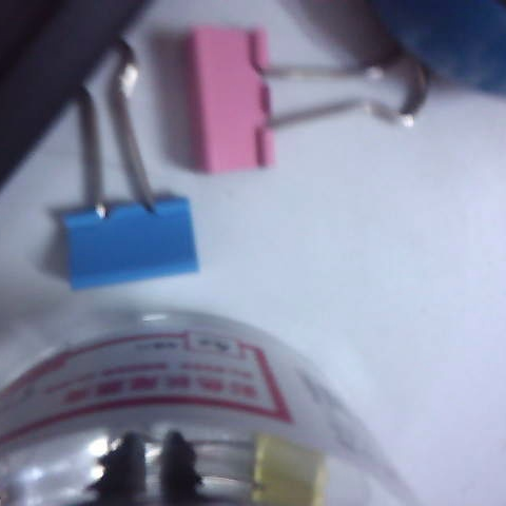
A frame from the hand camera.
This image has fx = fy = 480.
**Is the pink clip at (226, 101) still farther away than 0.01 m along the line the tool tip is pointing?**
yes

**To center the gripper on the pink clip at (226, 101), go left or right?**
Easy: right.

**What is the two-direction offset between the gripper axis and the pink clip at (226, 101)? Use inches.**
Move the gripper 0.5 in right and 2.4 in up.

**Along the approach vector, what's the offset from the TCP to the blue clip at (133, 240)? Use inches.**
Approx. 0.7 in.

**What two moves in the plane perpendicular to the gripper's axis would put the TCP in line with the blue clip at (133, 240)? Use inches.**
You'd move 0.2 in left and 1.5 in up.

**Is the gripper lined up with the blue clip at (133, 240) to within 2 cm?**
no

